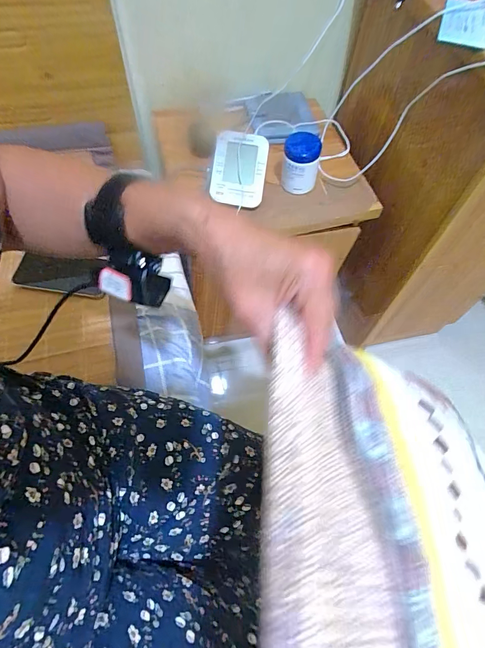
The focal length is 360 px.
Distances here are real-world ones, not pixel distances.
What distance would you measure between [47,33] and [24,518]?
2.281 ft

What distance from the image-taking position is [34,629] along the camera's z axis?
0.244 meters

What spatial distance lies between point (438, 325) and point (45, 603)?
3.558 ft

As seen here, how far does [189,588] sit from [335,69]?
1225 millimetres

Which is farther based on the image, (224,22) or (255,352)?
(255,352)

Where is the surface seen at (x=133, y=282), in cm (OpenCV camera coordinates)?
(-9.0, -3.4, 29.3)

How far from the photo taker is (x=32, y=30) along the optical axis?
55.7cm

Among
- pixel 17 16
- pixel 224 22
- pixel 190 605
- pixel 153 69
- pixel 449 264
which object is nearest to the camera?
pixel 190 605

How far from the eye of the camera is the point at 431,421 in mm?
379

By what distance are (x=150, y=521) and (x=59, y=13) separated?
0.734 metres

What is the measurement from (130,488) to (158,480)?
30 mm

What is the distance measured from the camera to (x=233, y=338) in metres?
1.088

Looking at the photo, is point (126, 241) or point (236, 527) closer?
point (126, 241)

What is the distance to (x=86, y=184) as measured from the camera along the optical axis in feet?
0.915

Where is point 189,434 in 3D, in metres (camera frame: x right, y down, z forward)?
(-0.062, 0.130, 0.416)

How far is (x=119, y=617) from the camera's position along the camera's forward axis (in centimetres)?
34.3

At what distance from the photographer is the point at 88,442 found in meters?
0.366

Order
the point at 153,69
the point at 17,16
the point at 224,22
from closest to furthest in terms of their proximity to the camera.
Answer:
the point at 17,16, the point at 224,22, the point at 153,69

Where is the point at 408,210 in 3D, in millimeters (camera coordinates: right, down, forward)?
(318, -217, 682)

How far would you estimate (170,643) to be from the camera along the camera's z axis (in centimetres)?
33.4

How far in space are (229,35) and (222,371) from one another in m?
0.807

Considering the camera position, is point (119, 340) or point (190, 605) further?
point (119, 340)

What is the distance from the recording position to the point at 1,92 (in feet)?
1.954
